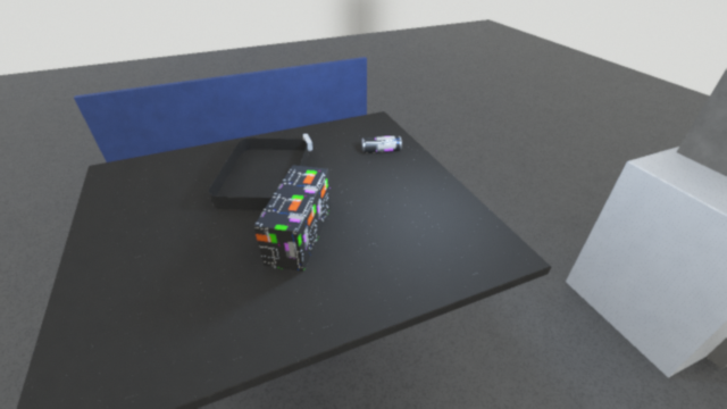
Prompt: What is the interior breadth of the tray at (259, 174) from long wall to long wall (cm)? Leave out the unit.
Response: 23.6

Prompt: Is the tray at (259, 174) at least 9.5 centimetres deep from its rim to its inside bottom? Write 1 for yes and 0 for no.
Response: 0

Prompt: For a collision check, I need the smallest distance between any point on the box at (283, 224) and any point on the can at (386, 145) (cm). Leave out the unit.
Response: 29.2

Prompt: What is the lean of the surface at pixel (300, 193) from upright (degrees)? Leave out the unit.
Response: 90

